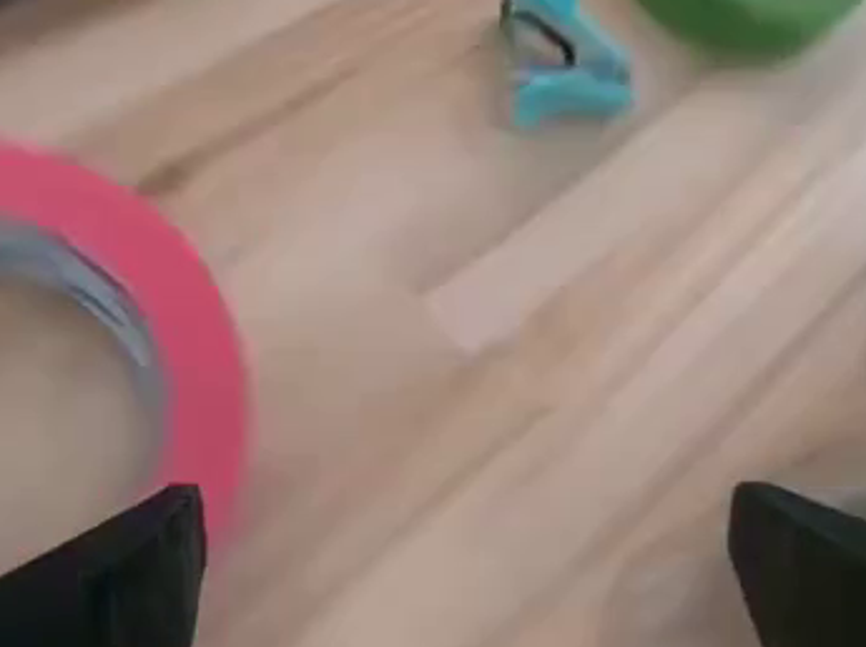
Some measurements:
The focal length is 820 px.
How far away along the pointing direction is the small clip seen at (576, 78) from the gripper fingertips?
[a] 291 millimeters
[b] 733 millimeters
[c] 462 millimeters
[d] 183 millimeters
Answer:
[d] 183 millimeters
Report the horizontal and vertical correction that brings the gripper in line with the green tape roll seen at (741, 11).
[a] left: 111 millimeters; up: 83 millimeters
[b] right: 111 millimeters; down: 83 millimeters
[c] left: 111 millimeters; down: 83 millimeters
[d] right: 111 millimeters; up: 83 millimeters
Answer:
[d] right: 111 millimeters; up: 83 millimeters
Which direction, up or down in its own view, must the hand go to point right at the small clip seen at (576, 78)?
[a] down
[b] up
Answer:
[b] up
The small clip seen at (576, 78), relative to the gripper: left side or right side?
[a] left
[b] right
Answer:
[b] right
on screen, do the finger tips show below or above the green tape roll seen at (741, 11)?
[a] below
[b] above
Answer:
[a] below
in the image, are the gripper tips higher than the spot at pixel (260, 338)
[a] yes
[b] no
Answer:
[b] no
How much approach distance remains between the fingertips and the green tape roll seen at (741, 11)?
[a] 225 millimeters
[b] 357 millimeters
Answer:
[a] 225 millimeters
